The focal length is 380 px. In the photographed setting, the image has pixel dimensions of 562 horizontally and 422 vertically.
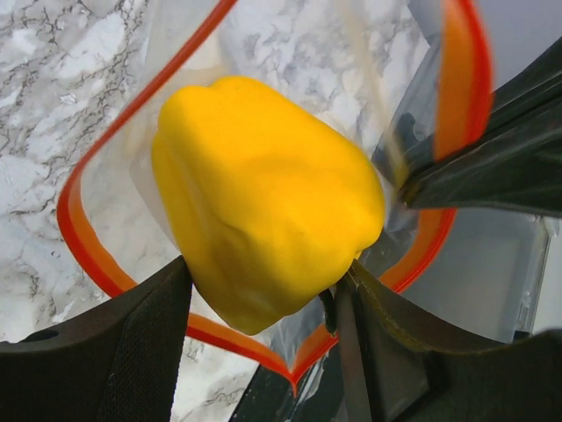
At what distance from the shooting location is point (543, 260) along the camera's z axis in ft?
2.83

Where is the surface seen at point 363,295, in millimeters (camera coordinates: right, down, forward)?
(22, 23, 102)

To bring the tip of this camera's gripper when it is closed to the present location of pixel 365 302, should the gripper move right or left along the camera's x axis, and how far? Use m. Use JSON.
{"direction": "right", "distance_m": 0.029}

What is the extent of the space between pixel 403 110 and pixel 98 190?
0.44 meters

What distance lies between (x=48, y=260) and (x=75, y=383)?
0.24 metres

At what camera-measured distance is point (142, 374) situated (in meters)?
0.09

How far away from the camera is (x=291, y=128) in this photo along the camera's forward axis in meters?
0.13

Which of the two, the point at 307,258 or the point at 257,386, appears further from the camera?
the point at 257,386

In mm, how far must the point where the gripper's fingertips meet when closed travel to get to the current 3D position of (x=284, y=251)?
42

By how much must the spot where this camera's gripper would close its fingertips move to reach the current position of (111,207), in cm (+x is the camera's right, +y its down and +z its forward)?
(-12.5, -2.3, 14.7)

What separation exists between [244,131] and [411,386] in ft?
0.28

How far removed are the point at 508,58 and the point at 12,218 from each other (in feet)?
2.35

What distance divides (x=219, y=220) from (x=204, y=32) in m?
0.31

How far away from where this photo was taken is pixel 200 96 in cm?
12.4

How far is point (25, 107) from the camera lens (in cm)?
26.6

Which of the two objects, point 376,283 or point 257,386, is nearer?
point 376,283

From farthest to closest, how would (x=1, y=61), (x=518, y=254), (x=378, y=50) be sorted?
(x=518, y=254)
(x=378, y=50)
(x=1, y=61)

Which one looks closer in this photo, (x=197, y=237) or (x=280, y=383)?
(x=197, y=237)

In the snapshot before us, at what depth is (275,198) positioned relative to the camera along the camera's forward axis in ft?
0.36

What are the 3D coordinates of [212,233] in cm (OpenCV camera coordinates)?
(-2.1, 0.7, 11.8)

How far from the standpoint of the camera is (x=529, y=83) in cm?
10.2

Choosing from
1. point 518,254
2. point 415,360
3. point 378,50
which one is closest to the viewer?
point 415,360

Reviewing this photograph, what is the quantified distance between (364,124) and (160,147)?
414mm

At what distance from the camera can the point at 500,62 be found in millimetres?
639

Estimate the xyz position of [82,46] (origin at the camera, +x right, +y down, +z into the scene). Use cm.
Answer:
(-15.3, -12.7, 29.3)

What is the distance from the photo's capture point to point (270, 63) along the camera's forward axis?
0.41 m

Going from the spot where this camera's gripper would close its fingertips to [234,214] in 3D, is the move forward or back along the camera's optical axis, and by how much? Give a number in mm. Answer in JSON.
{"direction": "back", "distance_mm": 38}
